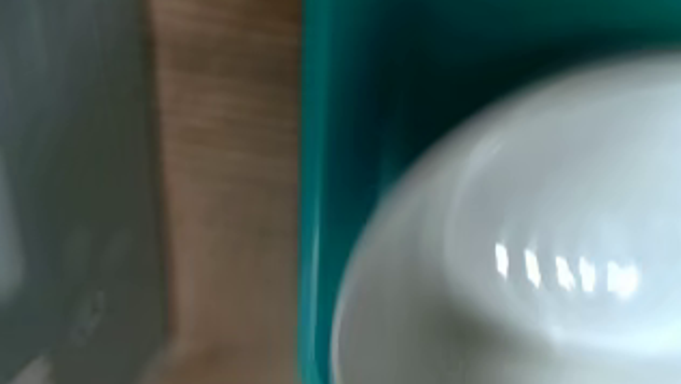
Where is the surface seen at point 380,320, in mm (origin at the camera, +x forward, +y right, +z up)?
(136, 8, -25)

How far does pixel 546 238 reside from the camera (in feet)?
0.499

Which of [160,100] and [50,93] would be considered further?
[160,100]

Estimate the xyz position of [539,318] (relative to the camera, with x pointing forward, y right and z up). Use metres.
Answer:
(0.162, 0.047, -0.030)

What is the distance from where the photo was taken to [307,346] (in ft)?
0.548

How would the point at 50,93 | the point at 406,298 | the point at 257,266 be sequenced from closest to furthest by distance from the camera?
the point at 50,93, the point at 406,298, the point at 257,266

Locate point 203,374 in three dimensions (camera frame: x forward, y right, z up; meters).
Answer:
(0.199, -0.039, -0.052)

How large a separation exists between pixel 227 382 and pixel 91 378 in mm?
51

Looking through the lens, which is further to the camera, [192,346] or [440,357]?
[192,346]

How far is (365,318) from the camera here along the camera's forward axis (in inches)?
4.98

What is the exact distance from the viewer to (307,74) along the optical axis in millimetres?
137

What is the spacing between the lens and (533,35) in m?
0.136

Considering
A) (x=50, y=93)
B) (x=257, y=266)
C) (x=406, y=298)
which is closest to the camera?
(x=50, y=93)

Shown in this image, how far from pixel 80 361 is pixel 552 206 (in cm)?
10.6

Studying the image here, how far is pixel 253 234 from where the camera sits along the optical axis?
6.85 inches

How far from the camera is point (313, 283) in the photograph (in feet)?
0.521

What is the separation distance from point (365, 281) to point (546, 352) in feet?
0.232

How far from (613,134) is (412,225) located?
0.043m

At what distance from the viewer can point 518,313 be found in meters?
0.162

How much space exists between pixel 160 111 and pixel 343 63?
1.98 inches

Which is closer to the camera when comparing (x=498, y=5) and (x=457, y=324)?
(x=498, y=5)

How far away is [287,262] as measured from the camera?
0.577 ft

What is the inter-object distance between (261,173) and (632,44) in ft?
0.277
